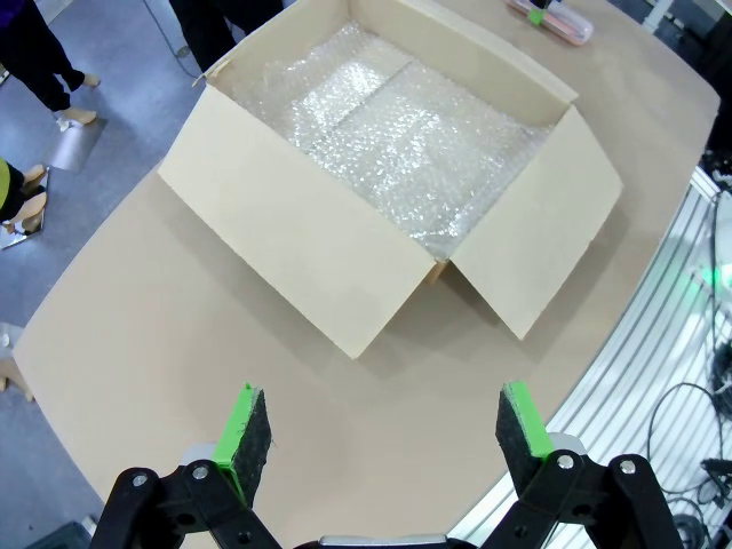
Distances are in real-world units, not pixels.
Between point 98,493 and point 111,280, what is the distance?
0.289 meters

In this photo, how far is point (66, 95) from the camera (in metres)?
1.536

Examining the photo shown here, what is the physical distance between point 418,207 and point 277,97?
0.249 meters

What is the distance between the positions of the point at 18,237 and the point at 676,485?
261.9cm

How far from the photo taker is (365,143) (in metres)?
0.502

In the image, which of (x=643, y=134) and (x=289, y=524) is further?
(x=643, y=134)

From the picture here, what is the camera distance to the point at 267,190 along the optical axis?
16.23 inches

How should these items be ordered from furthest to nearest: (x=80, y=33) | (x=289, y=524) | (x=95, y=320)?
(x=80, y=33), (x=95, y=320), (x=289, y=524)

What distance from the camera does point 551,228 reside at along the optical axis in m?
0.398

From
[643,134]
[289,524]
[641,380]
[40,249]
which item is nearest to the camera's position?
[289,524]

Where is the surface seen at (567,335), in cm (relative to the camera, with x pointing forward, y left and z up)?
(44.9, -24.0, -6.5)

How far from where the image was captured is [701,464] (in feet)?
1.737

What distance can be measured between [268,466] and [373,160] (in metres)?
0.382

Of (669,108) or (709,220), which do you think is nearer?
(669,108)

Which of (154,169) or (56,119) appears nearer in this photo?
(154,169)

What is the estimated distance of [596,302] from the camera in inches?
18.01

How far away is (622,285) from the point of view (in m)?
0.461

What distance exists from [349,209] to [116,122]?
196.2 centimetres

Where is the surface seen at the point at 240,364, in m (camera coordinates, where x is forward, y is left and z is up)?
(0.454, 0.143, -0.096)

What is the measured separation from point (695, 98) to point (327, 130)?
676mm

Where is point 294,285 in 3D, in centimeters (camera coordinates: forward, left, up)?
(41.0, 7.1, -0.5)

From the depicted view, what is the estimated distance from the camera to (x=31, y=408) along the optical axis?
1399 mm

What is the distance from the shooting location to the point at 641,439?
54.7 cm
